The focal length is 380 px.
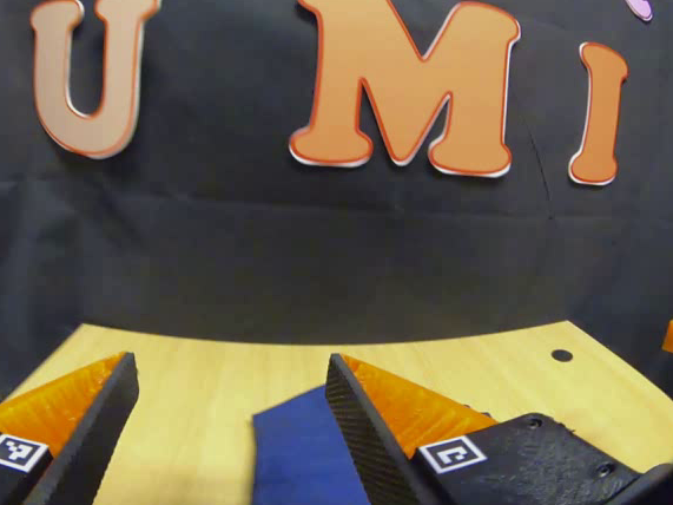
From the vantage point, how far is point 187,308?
50.1 centimetres

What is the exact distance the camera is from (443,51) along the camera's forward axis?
362mm

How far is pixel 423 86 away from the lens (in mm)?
384

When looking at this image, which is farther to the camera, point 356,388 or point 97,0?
point 97,0

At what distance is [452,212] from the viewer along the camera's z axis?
1.558 ft

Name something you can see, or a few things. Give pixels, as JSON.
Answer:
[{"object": "blue jeans", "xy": [303, 474]}, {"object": "wooden table", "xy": [189, 427]}]

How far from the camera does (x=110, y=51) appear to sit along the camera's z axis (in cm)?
30.2

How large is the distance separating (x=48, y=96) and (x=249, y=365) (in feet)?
1.655

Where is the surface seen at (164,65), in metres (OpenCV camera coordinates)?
(-0.180, -0.233, 0.333)

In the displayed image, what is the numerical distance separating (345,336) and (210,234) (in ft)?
0.882

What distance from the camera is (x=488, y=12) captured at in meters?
0.337

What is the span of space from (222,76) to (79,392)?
1.232 ft

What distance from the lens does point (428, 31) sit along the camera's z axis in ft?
1.148

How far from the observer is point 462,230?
19.36 inches

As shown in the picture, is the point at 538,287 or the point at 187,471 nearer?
the point at 187,471

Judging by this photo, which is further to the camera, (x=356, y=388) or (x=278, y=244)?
(x=278, y=244)

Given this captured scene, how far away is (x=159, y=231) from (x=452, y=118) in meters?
0.393

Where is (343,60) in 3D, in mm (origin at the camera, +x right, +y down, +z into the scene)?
(19, -231, 362)
